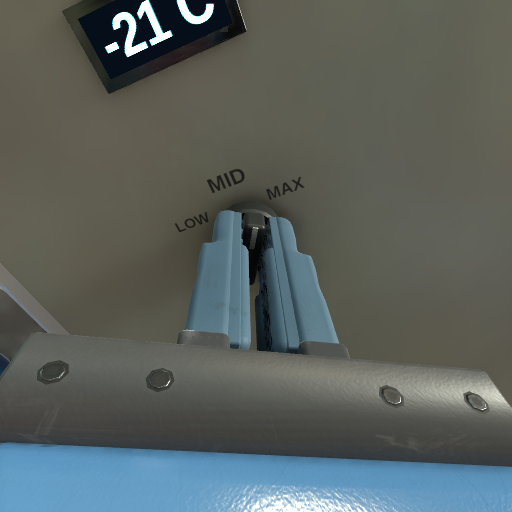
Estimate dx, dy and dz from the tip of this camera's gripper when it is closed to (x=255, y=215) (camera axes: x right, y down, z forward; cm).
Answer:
(0.2, -1.1, -1.0)

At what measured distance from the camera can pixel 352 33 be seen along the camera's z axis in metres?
0.123

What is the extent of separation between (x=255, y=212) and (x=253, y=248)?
0.017 meters

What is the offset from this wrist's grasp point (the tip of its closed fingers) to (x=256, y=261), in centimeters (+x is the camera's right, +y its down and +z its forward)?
(0.3, 0.9, -0.8)

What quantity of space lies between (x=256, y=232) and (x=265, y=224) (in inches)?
0.62

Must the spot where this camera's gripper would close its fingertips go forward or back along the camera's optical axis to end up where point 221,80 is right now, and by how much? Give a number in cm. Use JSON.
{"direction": "back", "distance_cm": 2.4}

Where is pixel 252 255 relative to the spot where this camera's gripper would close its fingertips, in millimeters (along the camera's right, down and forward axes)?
(1, 7, -10)

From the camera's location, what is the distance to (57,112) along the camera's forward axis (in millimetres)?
134

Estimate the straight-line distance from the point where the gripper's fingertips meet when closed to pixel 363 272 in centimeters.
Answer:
7.0

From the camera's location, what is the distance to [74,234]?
0.163 m

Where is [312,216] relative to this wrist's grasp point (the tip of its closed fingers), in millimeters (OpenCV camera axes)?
(30, -12, 10)

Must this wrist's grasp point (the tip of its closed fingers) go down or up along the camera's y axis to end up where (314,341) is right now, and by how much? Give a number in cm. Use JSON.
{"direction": "down", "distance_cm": 2.8}

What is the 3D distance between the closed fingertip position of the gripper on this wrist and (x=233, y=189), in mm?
25

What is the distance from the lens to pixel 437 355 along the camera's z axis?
22.3 centimetres

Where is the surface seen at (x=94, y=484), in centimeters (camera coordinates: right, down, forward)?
(-2.1, 3.0, 4.3)

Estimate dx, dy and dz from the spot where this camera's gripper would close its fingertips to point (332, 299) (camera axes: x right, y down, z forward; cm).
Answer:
(4.7, 3.2, 3.9)

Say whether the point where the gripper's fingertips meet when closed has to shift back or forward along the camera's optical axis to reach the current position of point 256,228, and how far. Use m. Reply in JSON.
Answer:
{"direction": "back", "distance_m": 0.018}

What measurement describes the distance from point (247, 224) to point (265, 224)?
17 millimetres

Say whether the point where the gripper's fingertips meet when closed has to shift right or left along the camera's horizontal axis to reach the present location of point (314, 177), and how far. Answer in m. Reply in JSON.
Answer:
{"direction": "right", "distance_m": 0.029}

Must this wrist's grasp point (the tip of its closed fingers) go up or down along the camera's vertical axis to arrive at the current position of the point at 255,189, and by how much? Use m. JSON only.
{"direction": "up", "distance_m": 0.024}
